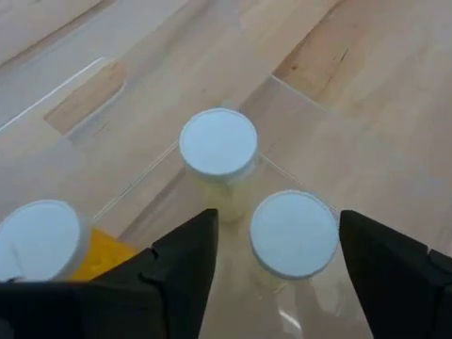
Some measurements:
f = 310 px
1. If the pale translucent medicine bottle seen at (x=218, y=136) got shoved toward the white cap seen at (x=294, y=236), would it move to the right from the camera's view?
Yes
2. Name the side of the white cap seen at (x=294, y=236) where the pale translucent medicine bottle seen at (x=218, y=136) isn't, right or left.
Right
